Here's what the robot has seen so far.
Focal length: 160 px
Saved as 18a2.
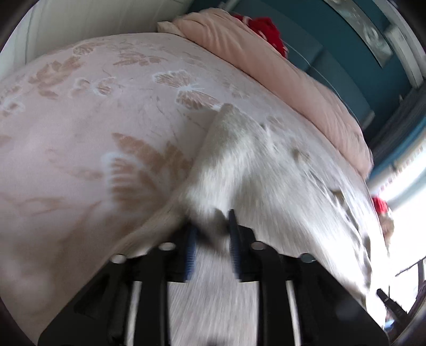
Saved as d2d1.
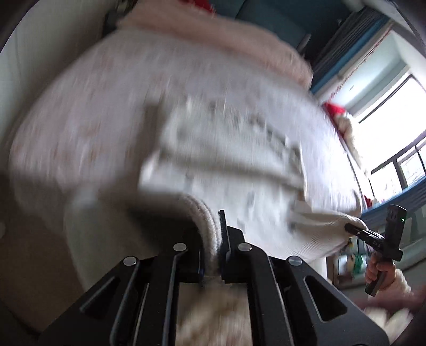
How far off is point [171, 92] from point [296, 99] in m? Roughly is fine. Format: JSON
{"answer_m": 1.03}
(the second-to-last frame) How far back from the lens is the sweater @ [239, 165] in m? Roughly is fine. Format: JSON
{"answer_m": 0.16}
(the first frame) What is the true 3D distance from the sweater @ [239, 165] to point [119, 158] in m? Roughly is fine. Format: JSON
{"answer_m": 0.11}
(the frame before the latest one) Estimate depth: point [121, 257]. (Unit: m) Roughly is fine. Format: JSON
{"answer_m": 0.06}
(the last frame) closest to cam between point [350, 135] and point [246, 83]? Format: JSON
{"answer": "point [246, 83]"}
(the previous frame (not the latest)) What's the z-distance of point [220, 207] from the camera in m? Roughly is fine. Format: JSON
{"answer_m": 0.13}
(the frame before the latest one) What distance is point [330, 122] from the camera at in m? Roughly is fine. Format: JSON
{"answer_m": 0.74}
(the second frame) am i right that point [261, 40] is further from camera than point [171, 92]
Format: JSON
{"answer": true}
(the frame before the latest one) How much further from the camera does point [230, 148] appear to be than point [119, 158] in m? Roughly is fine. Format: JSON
{"answer_m": 0.06}
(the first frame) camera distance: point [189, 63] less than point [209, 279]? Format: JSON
{"answer": false}
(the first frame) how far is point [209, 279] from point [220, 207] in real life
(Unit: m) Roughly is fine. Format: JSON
{"answer_m": 0.06}
